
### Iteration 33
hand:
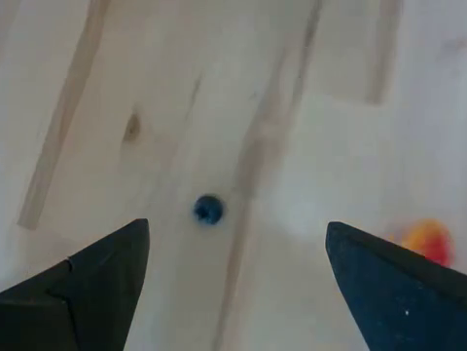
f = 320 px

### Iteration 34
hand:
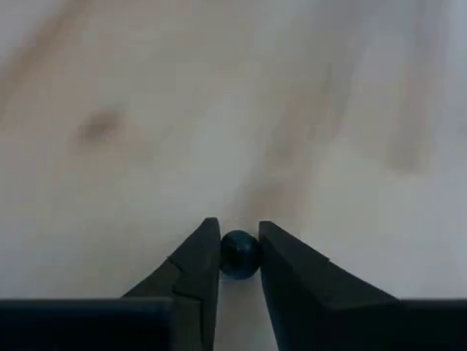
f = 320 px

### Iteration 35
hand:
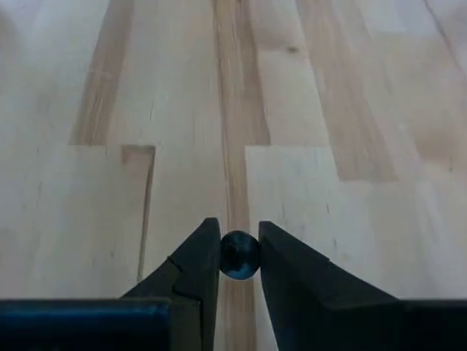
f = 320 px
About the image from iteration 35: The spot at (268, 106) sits 17.2 cm from the camera.
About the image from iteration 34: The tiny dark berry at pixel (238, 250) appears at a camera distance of 9.4 cm.
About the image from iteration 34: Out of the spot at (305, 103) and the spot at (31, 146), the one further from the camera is the spot at (305, 103).
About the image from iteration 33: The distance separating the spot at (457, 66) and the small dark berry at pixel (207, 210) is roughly 15.4 cm.
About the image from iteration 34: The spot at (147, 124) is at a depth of 12.2 cm.
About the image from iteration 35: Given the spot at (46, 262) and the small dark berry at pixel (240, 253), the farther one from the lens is the spot at (46, 262).
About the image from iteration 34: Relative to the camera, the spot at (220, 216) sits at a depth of 11.5 cm.
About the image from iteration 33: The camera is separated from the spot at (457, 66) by 17.8 cm.
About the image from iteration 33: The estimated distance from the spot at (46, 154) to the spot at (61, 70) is 5.0 cm.
